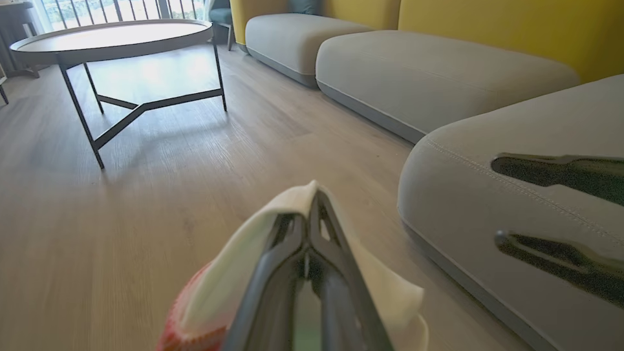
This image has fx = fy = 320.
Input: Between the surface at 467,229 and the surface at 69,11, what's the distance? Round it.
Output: 12 feet
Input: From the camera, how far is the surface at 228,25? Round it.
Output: 10 feet
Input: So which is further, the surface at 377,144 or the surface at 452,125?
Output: The surface at 377,144
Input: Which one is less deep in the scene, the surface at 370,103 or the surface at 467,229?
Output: The surface at 467,229
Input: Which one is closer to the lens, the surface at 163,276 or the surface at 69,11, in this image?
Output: The surface at 163,276
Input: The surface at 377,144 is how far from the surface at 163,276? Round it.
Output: 3 feet
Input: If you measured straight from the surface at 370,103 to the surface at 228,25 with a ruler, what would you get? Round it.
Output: 7 feet
